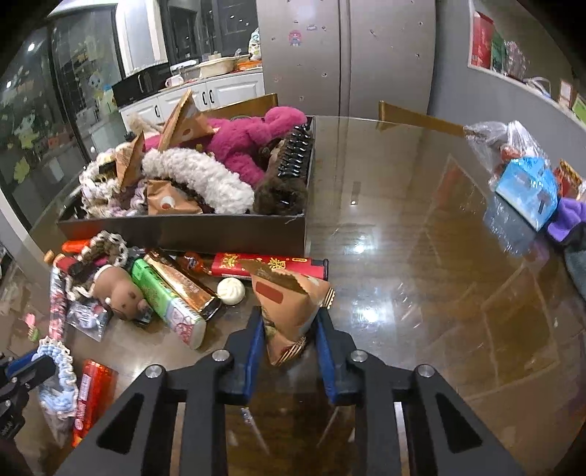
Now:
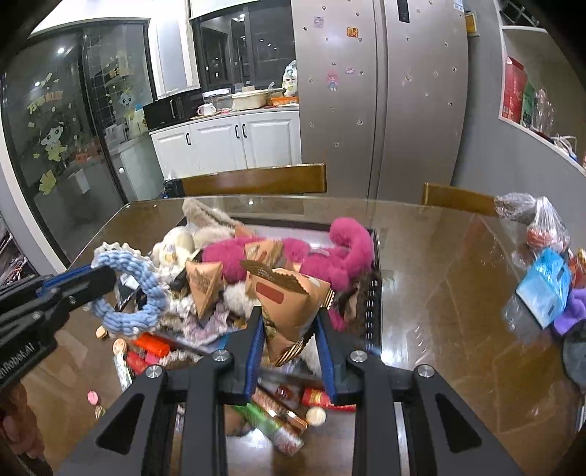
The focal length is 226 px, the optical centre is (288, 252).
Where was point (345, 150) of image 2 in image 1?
[311, 102]
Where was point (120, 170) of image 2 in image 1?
[91, 150]
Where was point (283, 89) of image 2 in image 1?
[249, 54]
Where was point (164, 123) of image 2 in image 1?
[133, 99]
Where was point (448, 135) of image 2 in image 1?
[417, 85]
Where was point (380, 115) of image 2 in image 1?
[345, 66]
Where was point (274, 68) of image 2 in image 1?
[241, 38]
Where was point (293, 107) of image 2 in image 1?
[260, 69]
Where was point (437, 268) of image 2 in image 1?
[395, 158]
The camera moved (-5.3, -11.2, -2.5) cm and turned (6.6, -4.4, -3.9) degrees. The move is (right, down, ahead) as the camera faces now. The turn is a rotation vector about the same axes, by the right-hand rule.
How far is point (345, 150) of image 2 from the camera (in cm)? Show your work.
Same point in image 1: (311, 102)
Lens distortion: too large to triangulate
Estimated depth ≈ 107.4 cm
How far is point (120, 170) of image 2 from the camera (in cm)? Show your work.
Same point in image 1: (91, 150)
Lens distortion: too large to triangulate
Estimated depth ≈ 138.8 cm
